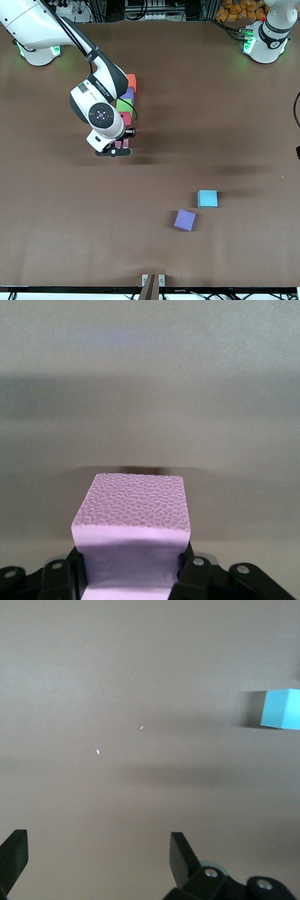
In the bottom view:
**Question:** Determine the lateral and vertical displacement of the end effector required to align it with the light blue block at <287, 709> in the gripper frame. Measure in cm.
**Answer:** right: 26.7 / up: 10.9

